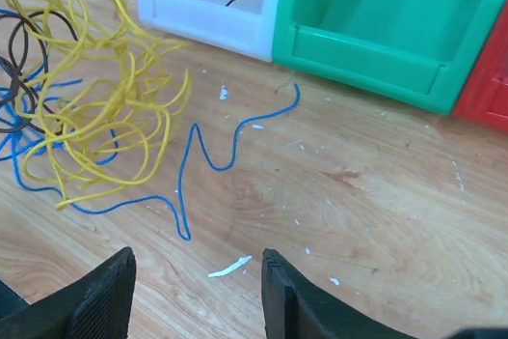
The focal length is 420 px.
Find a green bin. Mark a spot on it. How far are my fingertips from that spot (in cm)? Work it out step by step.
Where the fingertips would meet: pixel (199, 260), depth ≈ 14.9 cm
Green bin: pixel (383, 33), depth ≈ 29.8 cm
Forward = object depth - fingertip depth = 29.8 - 14.9 = 14.9 cm
Right of the fingertips ≈ 12.7 cm
Down from the fingertips ≈ -14.4 cm
Straight-line distance = √(forward² + right² + down²) = √(14.9² + 12.7² + (-14.4)²) = 24.3 cm
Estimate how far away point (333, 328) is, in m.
0.077
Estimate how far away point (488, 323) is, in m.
0.238
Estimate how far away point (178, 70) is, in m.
0.349
